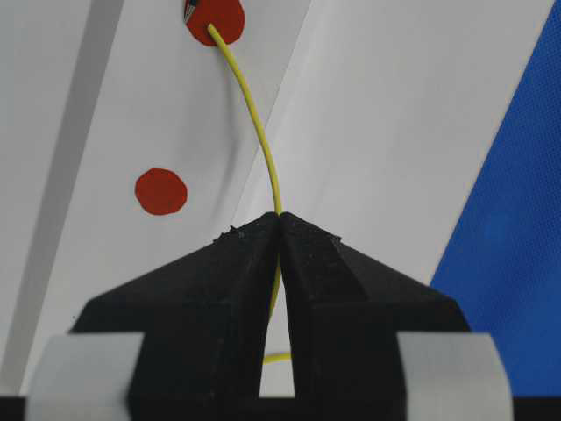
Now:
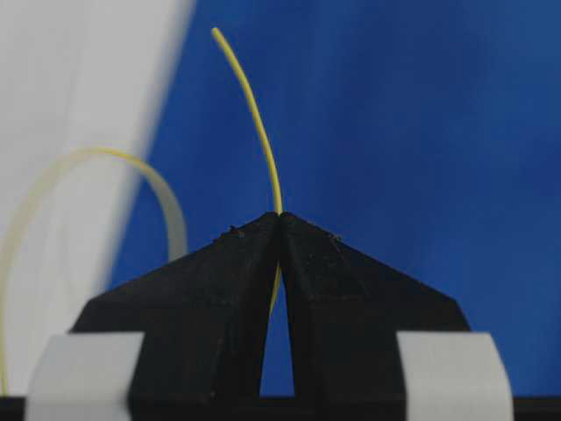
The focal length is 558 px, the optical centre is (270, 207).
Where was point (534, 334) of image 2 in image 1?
out of view
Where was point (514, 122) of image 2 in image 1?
out of view
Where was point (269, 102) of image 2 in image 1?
[534, 314]
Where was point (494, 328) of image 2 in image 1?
out of view
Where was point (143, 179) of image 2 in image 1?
hidden
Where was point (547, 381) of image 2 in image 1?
out of view
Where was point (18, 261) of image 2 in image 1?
out of view
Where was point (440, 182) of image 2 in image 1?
out of view
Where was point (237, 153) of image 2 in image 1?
hidden
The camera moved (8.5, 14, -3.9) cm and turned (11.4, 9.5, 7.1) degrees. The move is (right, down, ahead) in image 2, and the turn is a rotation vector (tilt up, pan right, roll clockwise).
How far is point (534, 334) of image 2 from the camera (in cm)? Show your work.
Match in image 1: out of view, so can't triangulate
Depth by eye ~ 33.2 cm
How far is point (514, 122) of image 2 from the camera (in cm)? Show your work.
Match in image 1: out of view, so can't triangulate
Depth by eye ~ 31.6 cm
